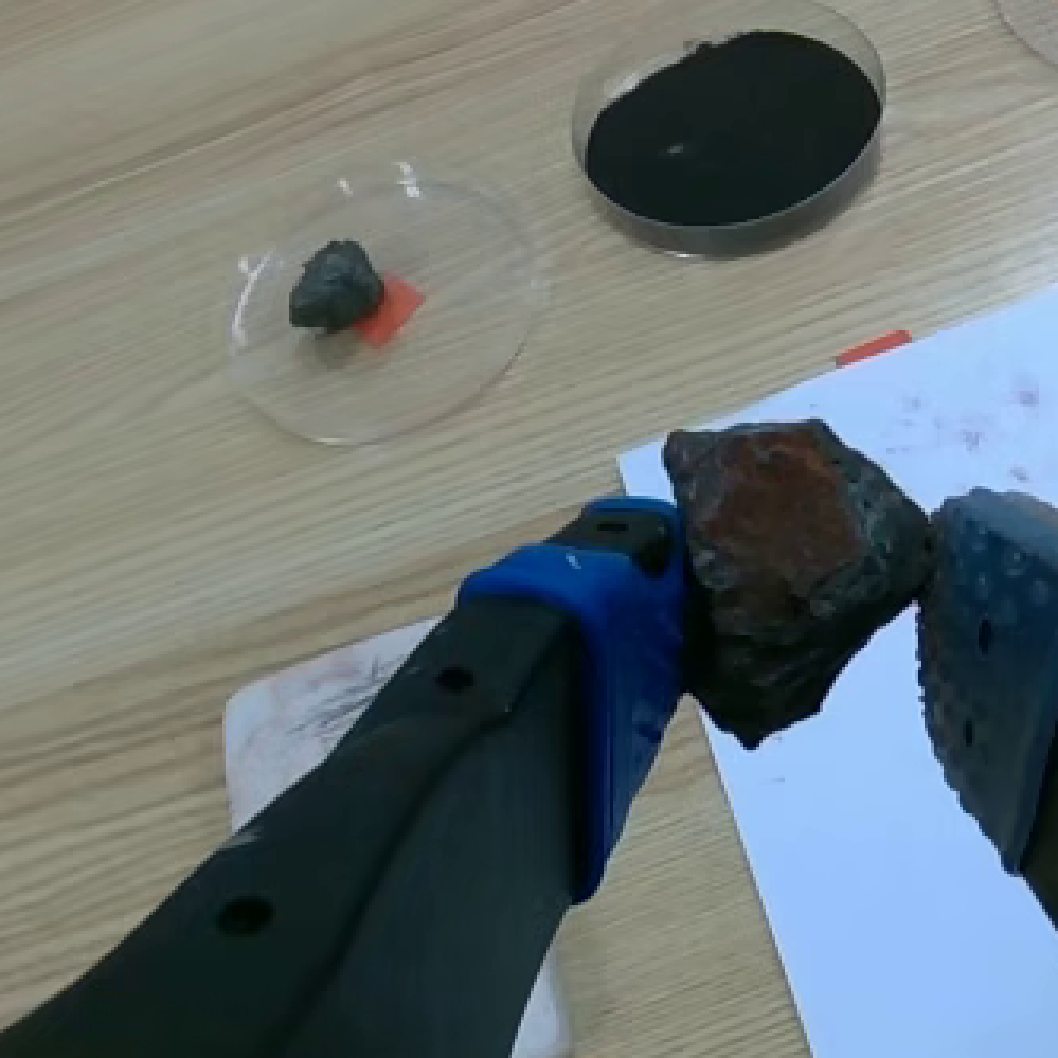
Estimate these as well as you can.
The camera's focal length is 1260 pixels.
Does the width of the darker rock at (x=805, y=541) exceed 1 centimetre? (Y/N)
Y
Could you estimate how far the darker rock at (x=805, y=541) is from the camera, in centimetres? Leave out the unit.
12.6
